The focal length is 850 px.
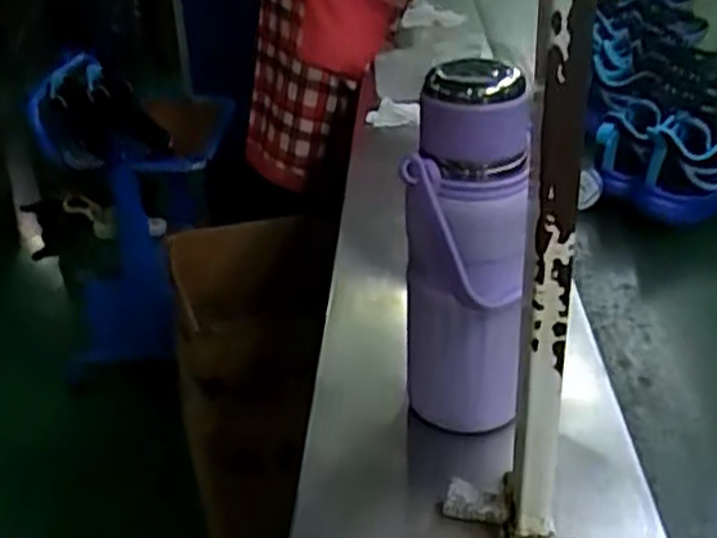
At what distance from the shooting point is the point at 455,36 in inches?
63.46

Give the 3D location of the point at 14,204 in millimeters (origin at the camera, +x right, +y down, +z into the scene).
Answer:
(-1078, -204, 2668)

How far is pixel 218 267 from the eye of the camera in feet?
4.347

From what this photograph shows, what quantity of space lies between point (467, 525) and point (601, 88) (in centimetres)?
74.4

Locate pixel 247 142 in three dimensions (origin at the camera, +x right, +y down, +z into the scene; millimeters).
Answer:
(-207, -237, 1585)

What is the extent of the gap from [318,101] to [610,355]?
33.48 inches

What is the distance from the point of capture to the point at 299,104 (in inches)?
56.86

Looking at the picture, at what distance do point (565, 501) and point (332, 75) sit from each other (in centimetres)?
97.8

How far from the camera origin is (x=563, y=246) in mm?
428

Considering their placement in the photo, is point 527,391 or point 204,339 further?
point 204,339

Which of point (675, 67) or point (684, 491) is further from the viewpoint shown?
point (675, 67)

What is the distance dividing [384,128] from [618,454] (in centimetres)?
71.6

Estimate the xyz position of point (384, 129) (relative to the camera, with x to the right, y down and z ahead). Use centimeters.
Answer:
(3.7, -20.3, 122.7)

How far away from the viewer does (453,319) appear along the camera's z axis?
1.833 ft

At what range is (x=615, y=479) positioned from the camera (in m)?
0.591

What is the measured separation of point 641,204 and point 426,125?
43.5 centimetres

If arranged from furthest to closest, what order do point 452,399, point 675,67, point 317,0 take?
point 317,0
point 675,67
point 452,399

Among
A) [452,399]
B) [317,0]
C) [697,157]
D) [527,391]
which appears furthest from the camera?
[317,0]

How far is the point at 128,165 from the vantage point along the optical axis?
1534 mm

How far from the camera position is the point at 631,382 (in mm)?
714

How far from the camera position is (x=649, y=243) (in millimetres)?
959

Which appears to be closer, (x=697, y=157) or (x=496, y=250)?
(x=496, y=250)

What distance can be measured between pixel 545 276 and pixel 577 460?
0.229m
